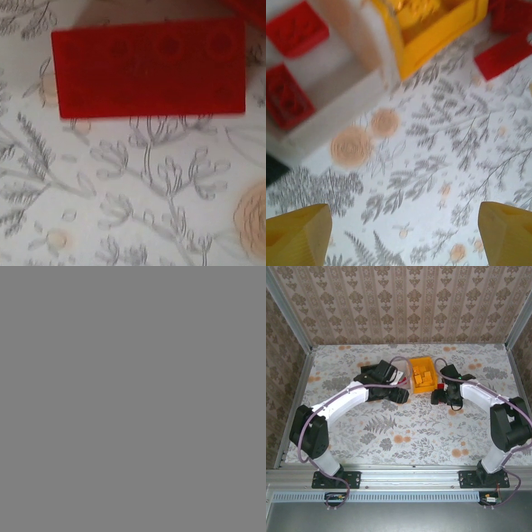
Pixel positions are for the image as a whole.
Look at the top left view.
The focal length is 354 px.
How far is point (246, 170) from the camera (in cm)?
13.7
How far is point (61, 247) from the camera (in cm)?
15.7
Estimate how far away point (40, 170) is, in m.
0.15
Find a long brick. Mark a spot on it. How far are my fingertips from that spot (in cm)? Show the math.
Where the fingertips would meet: pixel (145, 238), depth ~ 9.3 cm
Long brick: pixel (147, 68), depth ~ 11.5 cm
Ahead = object depth - fingertip depth = 11.5 - 9.3 = 2.2 cm
Right of the fingertips ~ 0.1 cm
Down from the fingertips ~ -4.7 cm
Total distance = sqrt(ahead**2 + right**2 + down**2) = sqrt(2.2**2 + 0.1**2 + (-4.7)**2) = 5.2 cm
